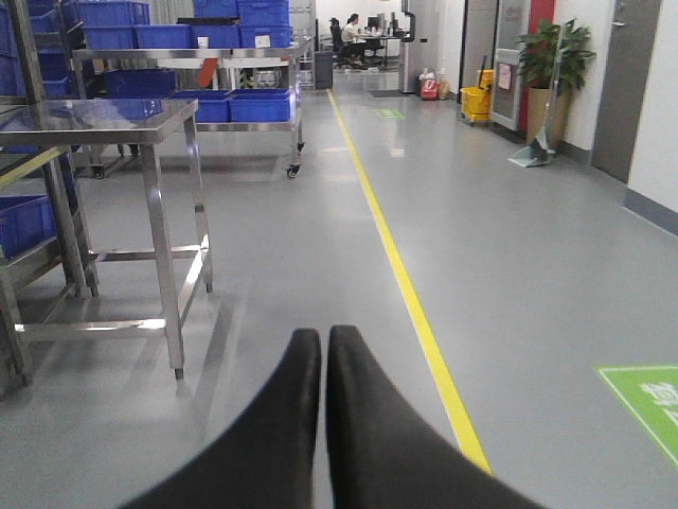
Camera distance of the spot at pixel (95, 405)? (in feet) A rough figure will do. Number only.
5

I need to know: is the spot at pixel (78, 494) nearer the camera than the spot at pixel (458, 235) is? Answer yes or no.
yes

how far the spot at pixel (629, 355) from the spot at pixel (78, 494)
(in feet) A rough figure will do. Number only.
5

How long would a straight line from the spot at pixel (95, 405) to the spot at pixel (445, 270) be? (in feet) A rough figure will do. Number only.
5

Report the depth value at the spot at pixel (445, 270). (in feet) A rough figure will do. Number only.
8

So how far is the spot at pixel (273, 326) from the spot at pixel (458, 235)? (in feet) A rough figure will do. Number only.
4

What's the distance to the spot at pixel (586, 94) from the camera position? (in feet) A rough figure will do. Number only.
13

